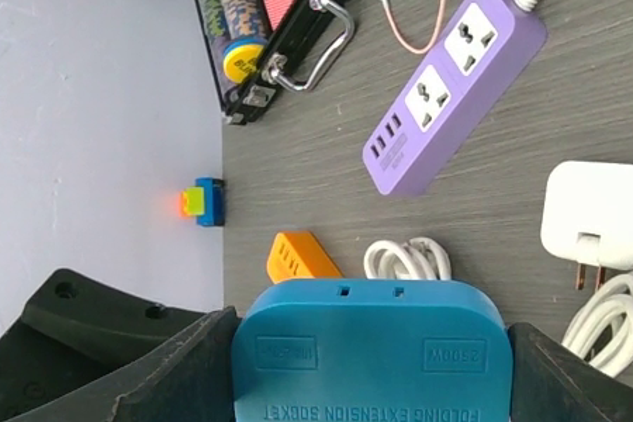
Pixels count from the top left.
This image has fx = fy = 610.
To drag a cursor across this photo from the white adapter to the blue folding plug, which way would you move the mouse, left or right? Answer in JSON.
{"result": "left"}
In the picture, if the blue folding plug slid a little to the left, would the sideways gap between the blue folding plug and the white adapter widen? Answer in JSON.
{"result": "yes"}
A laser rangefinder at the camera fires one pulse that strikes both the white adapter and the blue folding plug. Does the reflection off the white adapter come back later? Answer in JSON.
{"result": "yes"}
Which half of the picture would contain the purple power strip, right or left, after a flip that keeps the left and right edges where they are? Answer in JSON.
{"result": "right"}
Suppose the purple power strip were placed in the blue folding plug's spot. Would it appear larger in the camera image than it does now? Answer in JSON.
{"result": "yes"}
